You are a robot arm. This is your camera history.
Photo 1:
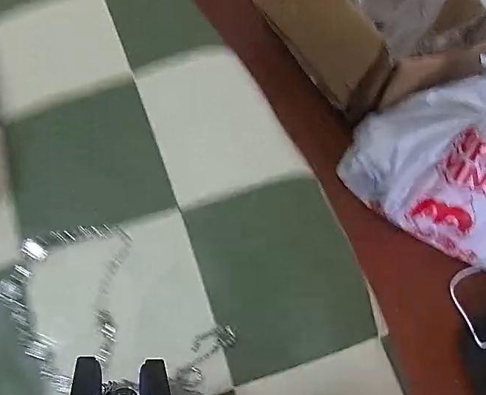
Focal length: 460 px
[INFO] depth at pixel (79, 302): 18 centimeters
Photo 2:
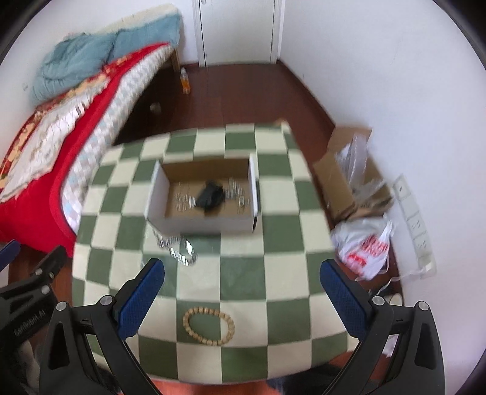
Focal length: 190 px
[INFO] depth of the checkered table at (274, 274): 30 centimeters
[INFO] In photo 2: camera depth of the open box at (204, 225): 30 centimeters
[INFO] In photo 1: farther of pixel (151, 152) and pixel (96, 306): Pixel (151, 152)
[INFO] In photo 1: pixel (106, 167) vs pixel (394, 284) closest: Pixel (106, 167)
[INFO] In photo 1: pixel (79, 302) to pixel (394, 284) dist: 55 centimeters
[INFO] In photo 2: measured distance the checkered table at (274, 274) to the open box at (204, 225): 14 centimeters
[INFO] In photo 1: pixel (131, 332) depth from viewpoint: 18 centimeters
